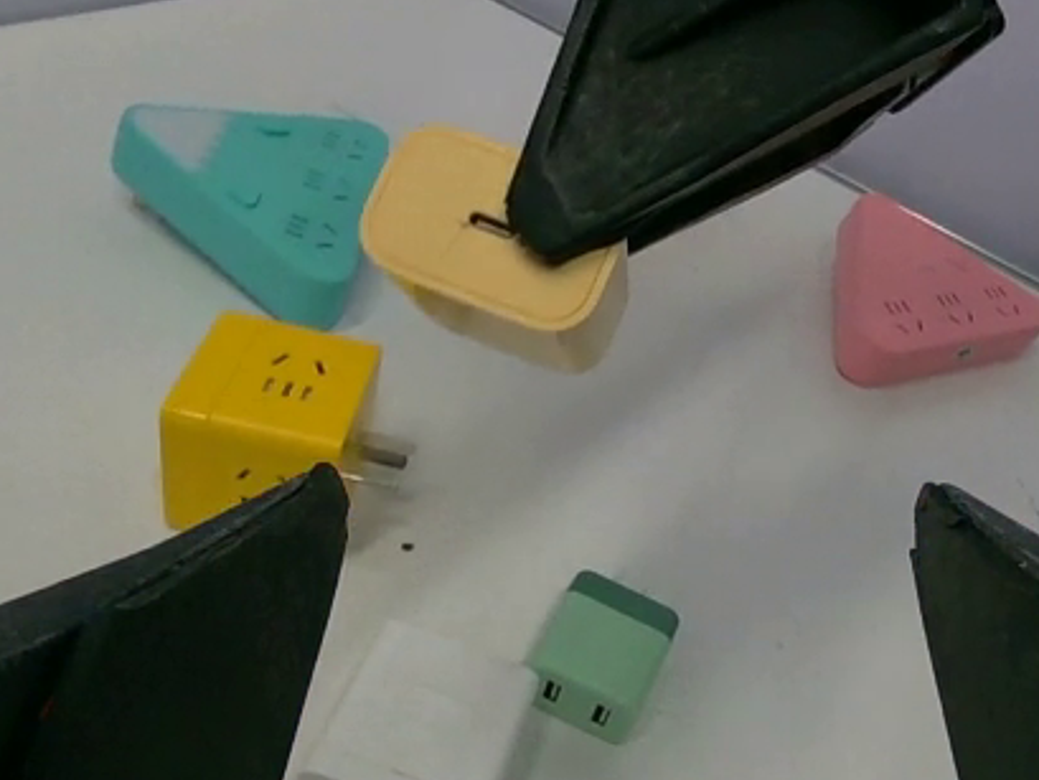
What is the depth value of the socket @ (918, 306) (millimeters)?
About 545 mm.
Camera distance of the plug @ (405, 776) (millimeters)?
About 276 mm.
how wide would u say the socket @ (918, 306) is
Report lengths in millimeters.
About 104 mm.
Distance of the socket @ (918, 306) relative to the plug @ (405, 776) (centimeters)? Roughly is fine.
About 37 cm.
